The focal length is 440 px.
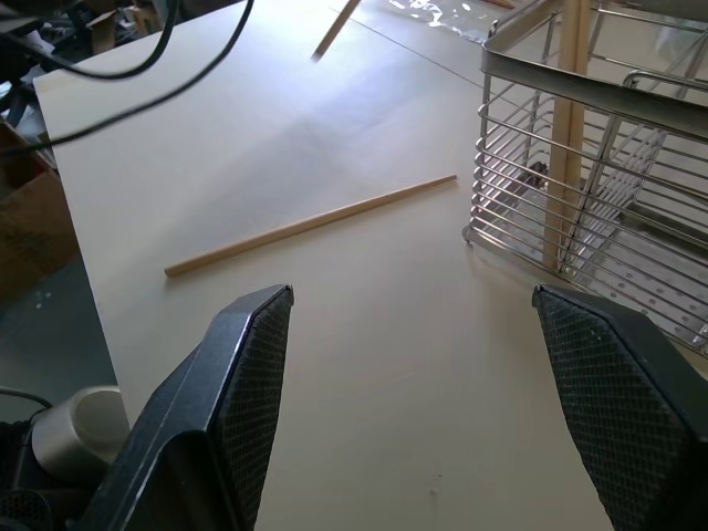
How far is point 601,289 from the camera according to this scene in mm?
272

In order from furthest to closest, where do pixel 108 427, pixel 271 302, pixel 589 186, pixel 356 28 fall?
pixel 356 28 → pixel 108 427 → pixel 589 186 → pixel 271 302

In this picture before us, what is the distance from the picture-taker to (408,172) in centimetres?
37.1

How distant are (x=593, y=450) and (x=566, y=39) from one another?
221mm

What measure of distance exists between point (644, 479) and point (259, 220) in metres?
0.323

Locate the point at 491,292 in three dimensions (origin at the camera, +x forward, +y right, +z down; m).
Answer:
(0.284, 0.093, 0.018)

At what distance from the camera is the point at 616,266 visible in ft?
0.911

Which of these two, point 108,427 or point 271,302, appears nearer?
point 271,302

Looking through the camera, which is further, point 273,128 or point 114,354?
point 273,128

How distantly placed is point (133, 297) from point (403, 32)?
443 millimetres

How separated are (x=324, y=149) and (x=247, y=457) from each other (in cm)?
36.7

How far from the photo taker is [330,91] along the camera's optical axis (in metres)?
0.472

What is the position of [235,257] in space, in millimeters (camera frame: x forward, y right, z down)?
(333, -87, -6)

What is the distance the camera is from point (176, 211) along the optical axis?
377 mm

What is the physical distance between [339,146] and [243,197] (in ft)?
0.331

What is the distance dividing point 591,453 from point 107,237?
15.22 inches

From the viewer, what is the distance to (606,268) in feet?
0.913

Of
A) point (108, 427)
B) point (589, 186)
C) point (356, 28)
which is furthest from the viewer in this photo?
point (356, 28)

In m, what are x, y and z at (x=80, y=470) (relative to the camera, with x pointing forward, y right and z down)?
(0.369, -0.230, 0.176)

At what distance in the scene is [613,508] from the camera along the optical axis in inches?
2.71

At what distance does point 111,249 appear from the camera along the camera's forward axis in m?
0.358

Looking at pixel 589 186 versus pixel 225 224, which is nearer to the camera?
pixel 589 186

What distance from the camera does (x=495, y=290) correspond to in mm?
285
